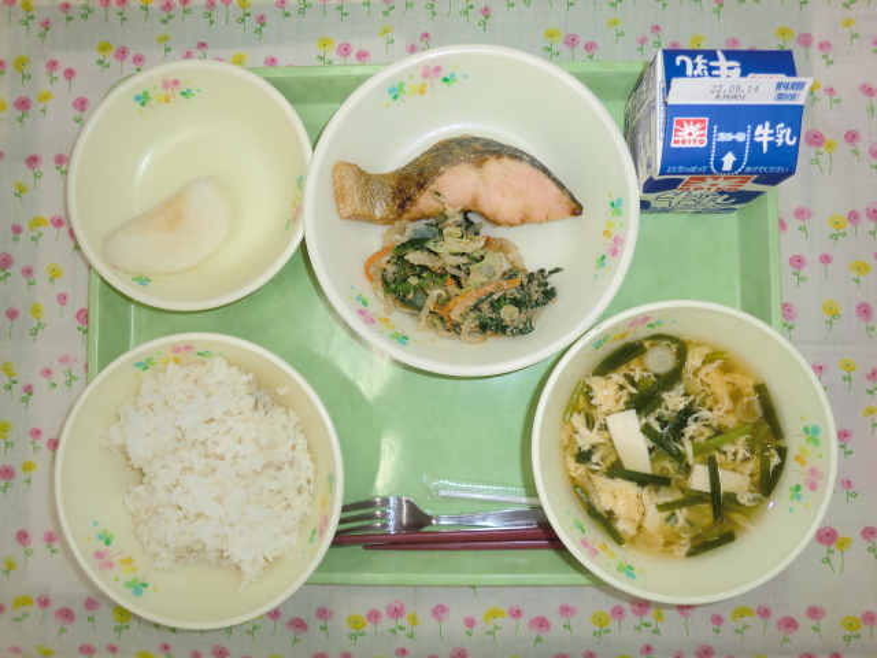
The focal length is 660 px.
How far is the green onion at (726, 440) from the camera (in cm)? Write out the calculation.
Edges: (693, 451), (753, 426)
Actual size ~ 3.1 cm
Apparent size = sqrt((753 - 693)**2 + (451 - 426)**2) = 65 px
Depth = focal length * actual size / apparent size = 660 * 3.1 / 65 = 31.5 cm
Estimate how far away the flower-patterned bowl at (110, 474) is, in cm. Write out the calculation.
Edges: (199, 332), (199, 628)
Actual size ~ 14.0 cm
Apparent size = 628 - 332 = 296 px
Depth = focal length * actual size / apparent size = 660 * 14.0 / 296 = 31.2 cm
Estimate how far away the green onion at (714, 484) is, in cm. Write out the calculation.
Edges: (712, 454), (718, 521)
Actual size ~ 3.1 cm
Apparent size = sqrt((718 - 712)**2 + (521 - 454)**2) = 67 px
Depth = focal length * actual size / apparent size = 660 * 3.1 / 67 = 30.5 cm
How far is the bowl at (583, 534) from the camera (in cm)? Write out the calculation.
Edges: (530, 451), (837, 451)
Actual size ~ 14.4 cm
Apparent size = 837 - 530 = 307 px
Depth = focal length * actual size / apparent size = 660 * 14.4 / 307 = 31.0 cm
